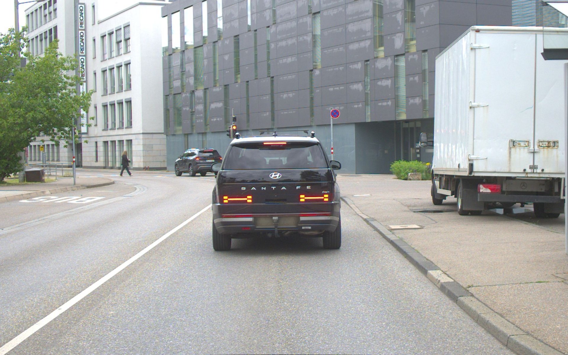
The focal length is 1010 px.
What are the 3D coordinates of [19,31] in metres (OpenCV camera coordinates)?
(-11.97, -6.46, 46.19)

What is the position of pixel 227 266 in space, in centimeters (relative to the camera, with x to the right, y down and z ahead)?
(-71, 120, 1328)

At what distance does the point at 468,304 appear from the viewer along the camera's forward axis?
9548mm

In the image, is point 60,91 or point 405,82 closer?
point 60,91

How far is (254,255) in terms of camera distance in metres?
14.3

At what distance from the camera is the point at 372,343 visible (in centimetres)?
803

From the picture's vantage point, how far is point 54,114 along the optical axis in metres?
44.7

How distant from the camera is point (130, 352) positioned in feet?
25.4

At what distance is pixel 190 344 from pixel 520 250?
6.75 meters

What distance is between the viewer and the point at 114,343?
8.00 meters

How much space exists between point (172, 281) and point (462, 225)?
7.38 meters

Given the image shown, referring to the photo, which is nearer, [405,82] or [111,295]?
[111,295]

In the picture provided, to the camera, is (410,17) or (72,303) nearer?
(72,303)

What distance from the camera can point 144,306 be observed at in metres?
9.86

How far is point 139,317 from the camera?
941 centimetres

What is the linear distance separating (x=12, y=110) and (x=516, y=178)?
97.4 feet

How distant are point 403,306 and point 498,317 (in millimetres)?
1376

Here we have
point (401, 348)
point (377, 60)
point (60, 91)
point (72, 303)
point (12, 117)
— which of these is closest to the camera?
point (401, 348)

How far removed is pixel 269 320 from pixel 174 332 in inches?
39.0

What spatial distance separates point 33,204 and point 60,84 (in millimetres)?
15349

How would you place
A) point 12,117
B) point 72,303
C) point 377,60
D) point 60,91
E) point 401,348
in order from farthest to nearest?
point 377,60 → point 60,91 → point 12,117 → point 72,303 → point 401,348

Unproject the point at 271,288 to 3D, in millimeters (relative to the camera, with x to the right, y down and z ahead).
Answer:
(-118, 1255, 11146)

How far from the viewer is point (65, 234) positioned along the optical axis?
19.1m
